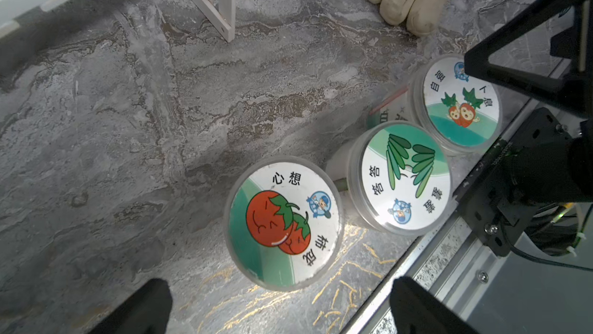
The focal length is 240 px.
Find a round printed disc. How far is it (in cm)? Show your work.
Location: (285, 222)
Endpoints: (227, 223), (341, 227)
Size in pixels = sqrt((341 - 227)^2 + (227 - 223)^2) = 114 px
True size ≈ 7.6 cm
Depth = focal length * true size / size in pixels = 240 * 7.6 / 114 = 16.0 cm
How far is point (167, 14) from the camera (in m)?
0.262
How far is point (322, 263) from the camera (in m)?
0.160
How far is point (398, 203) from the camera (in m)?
0.179
